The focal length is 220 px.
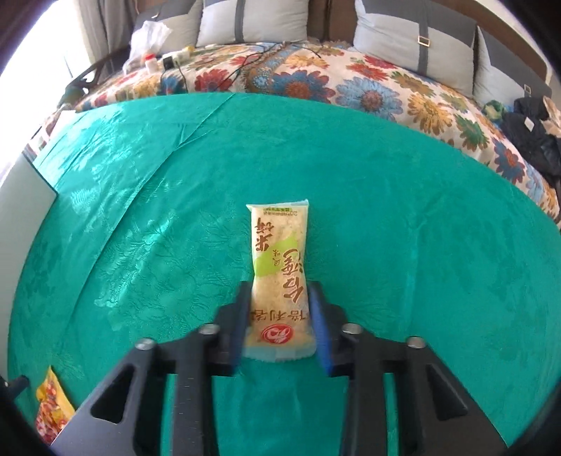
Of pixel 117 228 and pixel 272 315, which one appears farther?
pixel 117 228

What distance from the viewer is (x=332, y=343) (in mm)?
71

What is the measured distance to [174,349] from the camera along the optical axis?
0.223ft

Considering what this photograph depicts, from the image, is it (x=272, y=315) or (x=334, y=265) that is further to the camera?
(x=334, y=265)

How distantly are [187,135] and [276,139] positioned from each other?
9.8cm

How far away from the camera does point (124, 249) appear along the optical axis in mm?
140

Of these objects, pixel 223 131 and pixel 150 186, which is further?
pixel 223 131

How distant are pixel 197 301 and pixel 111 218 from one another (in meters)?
0.121

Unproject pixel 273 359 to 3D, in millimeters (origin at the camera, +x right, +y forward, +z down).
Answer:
(-2, 97, 64)

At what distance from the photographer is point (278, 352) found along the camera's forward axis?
3.76 inches

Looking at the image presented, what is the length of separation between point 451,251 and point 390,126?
0.156 meters

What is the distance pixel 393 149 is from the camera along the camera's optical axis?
0.181 m

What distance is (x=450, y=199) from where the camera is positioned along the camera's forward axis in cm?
15.0

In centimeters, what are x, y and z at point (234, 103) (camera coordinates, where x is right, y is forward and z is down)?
(-5.3, 23.1, -15.9)

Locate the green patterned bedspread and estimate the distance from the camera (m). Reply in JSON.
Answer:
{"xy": [420, 228], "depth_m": 0.138}

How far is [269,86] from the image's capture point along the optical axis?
1.526ft

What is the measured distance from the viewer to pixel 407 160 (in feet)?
0.569

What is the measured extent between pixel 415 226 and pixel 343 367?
12.2cm
